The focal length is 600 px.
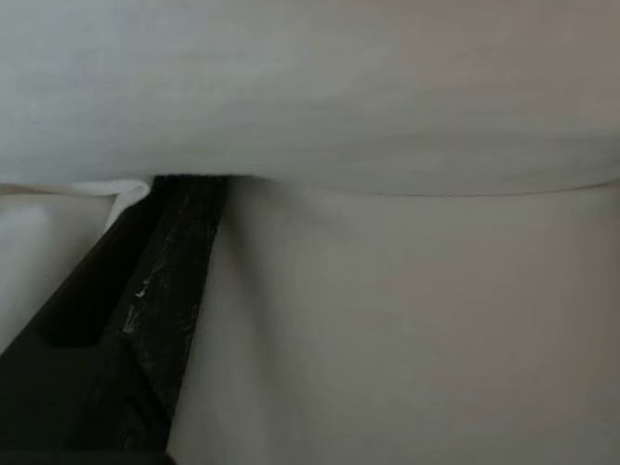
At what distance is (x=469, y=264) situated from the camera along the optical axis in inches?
4.19

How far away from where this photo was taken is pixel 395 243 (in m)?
0.108

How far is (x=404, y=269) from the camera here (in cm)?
10.8

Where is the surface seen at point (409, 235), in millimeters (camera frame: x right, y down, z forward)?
(18, 0, 108)

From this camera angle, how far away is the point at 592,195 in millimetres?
109

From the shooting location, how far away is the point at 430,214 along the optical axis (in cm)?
10.8

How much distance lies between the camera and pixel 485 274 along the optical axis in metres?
0.106

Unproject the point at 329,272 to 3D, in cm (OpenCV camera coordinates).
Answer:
(0.4, 0.7, 11.1)

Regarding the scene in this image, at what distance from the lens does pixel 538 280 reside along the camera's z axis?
0.106 meters

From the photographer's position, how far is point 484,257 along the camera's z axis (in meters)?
0.106

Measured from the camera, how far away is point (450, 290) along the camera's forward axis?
10.6 centimetres
